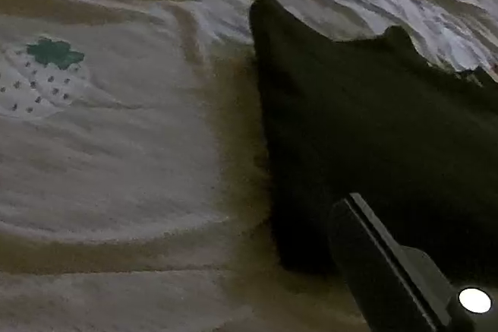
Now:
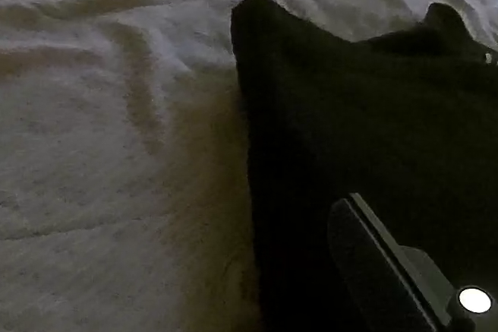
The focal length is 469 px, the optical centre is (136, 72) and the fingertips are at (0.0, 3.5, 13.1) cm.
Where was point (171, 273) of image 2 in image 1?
[209, 140]
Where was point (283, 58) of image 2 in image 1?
[281, 33]
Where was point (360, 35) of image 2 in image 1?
[334, 38]
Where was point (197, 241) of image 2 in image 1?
[225, 127]
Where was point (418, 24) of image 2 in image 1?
[377, 37]
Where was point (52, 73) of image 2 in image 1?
[134, 25]
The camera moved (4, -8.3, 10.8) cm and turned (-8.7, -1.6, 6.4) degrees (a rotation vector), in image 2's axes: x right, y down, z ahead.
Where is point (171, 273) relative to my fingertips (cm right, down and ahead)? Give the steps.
In image 1: (209, 140)
Lens distortion: large, but it has little effect on this depth
Corrected for the turn = (209, 140) rotated by (8.7, 1.6, -6.4) degrees = (225, 59)
Disparity in y = 59 - 273 = -214 px
Pixels from centre = 59 - 72 = -13 px
Depth = (focal length * move down - pixels from centre * move ahead) / disparity = (469 * (-8.3) - (-13) * 10.8) / (-214) = (-3892.7 - (-140.4)) / (-214) = -3752.3 / (-214) = 17.5 cm
Right of the camera: about 1.4 cm
Down from the camera: about 8.0 cm
Offset = (right, down, depth) - fingertips = (1.4, 8.0, 17.5) - (0.0, 3.5, 13.1) = (1.4, 4.5, 4.4) cm
Between the fingers? no
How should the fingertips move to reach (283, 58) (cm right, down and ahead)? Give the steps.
In image 1: (281, 33)
Lens distortion: small
Corrected for the turn = (281, 33) rotated by (8.7, 1.6, -6.4) degrees = (290, -58)
Disparity in y = -58 - 58 = -116 px
Pixels from centre = -58 - 72 = -130 px
Depth = (focal length * move down - pixels from centre * move ahead) / disparity = (469 * (-8.3) - (-130) * 10.8) / (-116) = (-3892.7 - (-1404)) / (-116) = -2488.7 / (-116) = 21.5 cm
Right of the camera: about 7.0 cm
Down from the camera: about -0.7 cm
Offset = (right, down, depth) - fingertips = (7.0, -0.7, 21.5) - (0.0, 3.5, 13.1) = (7.0, -4.2, 8.4) cm
Between the fingers? no
